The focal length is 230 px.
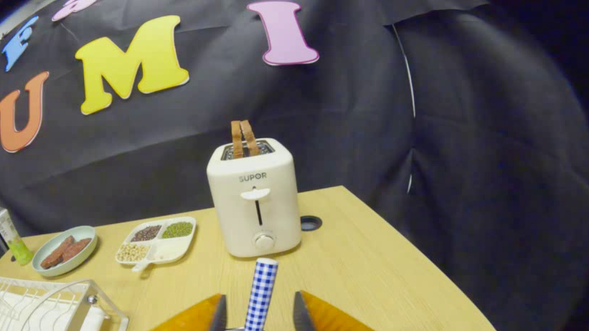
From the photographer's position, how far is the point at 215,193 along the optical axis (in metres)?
0.30

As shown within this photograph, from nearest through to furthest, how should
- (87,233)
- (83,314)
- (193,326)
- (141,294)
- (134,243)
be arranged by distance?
(193,326) → (83,314) → (141,294) → (134,243) → (87,233)

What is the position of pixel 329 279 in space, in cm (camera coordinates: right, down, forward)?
(5.2, 17.2, 27.2)

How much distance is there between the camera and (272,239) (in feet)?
1.02

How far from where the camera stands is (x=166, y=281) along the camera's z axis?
26.7cm

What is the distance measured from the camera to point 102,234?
40.8 cm

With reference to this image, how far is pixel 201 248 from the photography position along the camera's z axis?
0.37 metres

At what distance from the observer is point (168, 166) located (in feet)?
1.83

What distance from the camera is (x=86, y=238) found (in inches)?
14.29

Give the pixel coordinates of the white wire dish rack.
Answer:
(33,326)

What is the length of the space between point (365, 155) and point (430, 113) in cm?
27.9

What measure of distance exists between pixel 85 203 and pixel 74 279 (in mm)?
376

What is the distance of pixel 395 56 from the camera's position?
25.29 inches

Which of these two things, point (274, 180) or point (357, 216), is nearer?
point (274, 180)

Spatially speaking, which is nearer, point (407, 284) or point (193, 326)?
point (193, 326)

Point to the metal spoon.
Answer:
(255, 329)

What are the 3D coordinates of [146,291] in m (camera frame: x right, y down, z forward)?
(-0.215, 0.206, 0.237)

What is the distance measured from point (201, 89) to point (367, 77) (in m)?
0.48

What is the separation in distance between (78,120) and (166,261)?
0.57 meters
